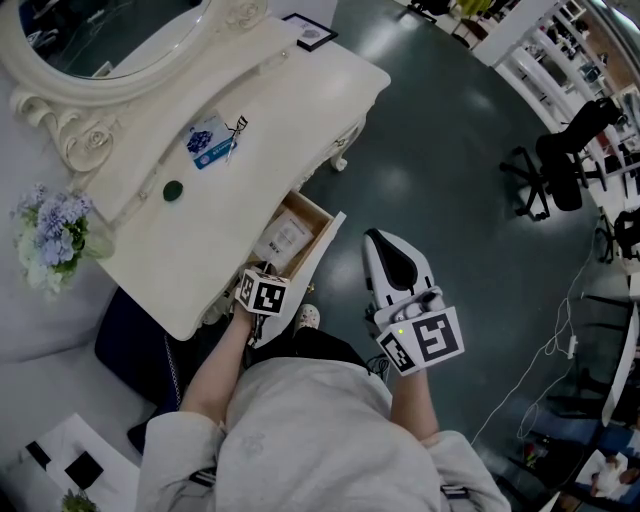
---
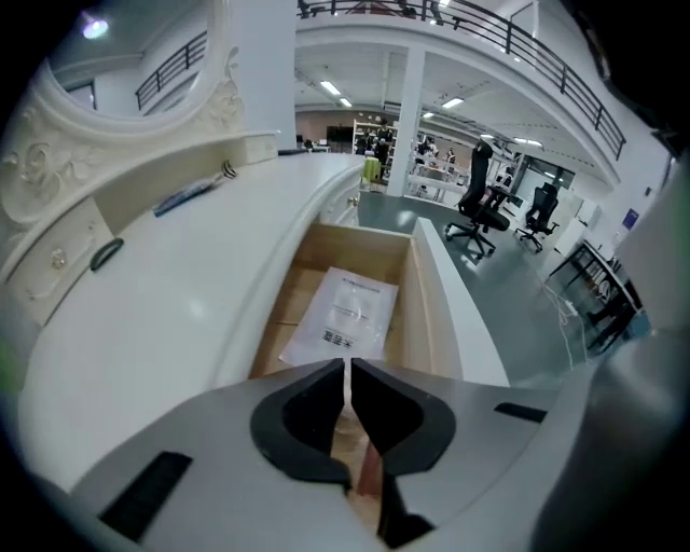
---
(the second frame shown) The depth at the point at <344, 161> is 38.4 centimeters.
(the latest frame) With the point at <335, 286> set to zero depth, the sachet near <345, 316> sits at -3.4 centimeters.
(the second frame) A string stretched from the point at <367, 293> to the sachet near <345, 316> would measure 4.9 centimeters.
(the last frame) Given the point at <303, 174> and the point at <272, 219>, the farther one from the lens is the point at <303, 174>.
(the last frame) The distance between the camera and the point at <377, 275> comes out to 25.8 centimeters.
